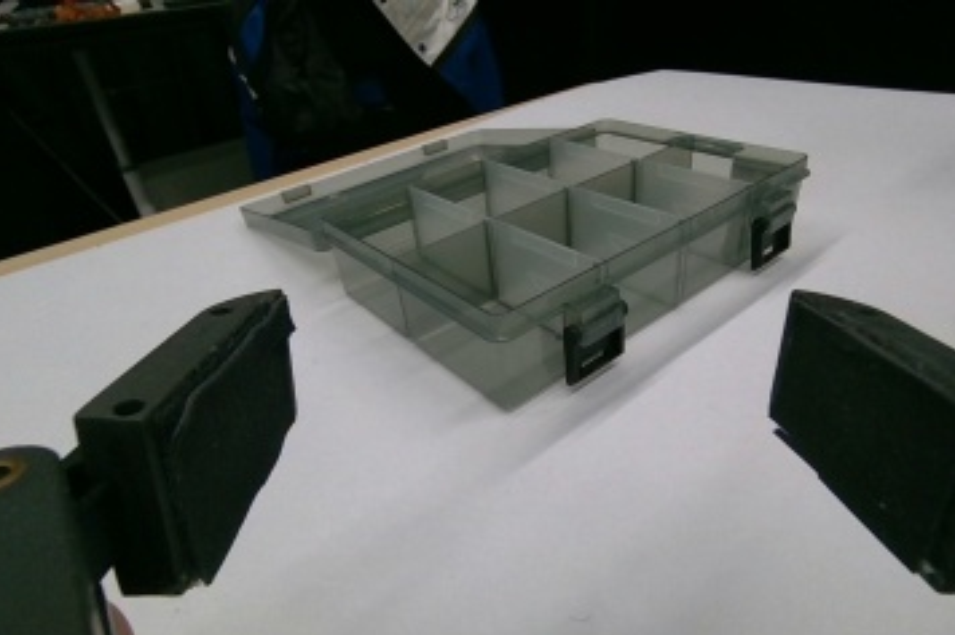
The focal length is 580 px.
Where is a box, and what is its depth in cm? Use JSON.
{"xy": [519, 239], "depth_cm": 23.5}
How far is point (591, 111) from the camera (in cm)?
55.1
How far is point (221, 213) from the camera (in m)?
0.40
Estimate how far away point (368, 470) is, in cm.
18.3
